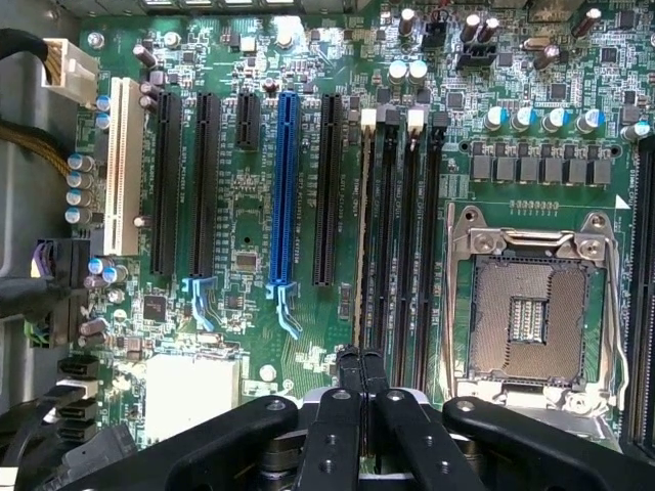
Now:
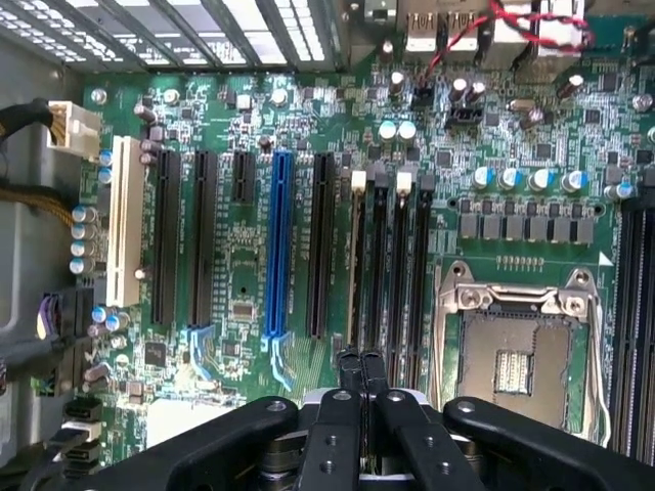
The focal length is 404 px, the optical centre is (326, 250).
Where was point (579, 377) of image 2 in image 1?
[596, 325]
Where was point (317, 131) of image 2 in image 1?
[324, 74]
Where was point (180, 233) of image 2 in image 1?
[181, 182]
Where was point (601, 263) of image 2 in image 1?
[617, 206]
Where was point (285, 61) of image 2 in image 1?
[291, 0]
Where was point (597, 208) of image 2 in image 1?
[613, 149]
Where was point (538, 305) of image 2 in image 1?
[553, 249]
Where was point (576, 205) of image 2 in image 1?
[592, 146]
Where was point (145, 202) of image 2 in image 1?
[145, 149]
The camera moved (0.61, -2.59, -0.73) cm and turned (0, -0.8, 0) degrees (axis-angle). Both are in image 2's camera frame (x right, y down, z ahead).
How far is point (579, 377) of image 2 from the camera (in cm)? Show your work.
Same point in image 1: (596, 325)
Lens distortion: small
Corrected for the turn = (596, 325) rotated by (0, 0.8, 0) degrees = (604, 326)
Disparity in y = 326 - 377 = -51 px
Pixels from centre = 326 - 250 = 76 px
Depth = (focal length · move down - pixels from centre · move ahead) / disparity = (404 · (-2.59) - 76 · (-0.73)) / (-51) = (-1046.36 - (-55.48)) / (-51) = -990.88 / (-51) = 19.4 cm
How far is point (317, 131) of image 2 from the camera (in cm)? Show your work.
Same point in image 1: (324, 74)
Lens distortion: small
Corrected for the turn = (324, 74) rotated by (0, 0.8, 0) degrees = (330, 74)
Disparity in y = 74 - 131 = -57 px
Pixels from centre = 74 - 250 = -176 px
Depth = (focal length · move down - pixels from centre · move ahead) / disparity = (404 · (-2.59) - (-176) · (-0.73)) / (-57) = (-1046.36 - 128.48) / (-57) = -1174.84 / (-57) = 20.6 cm
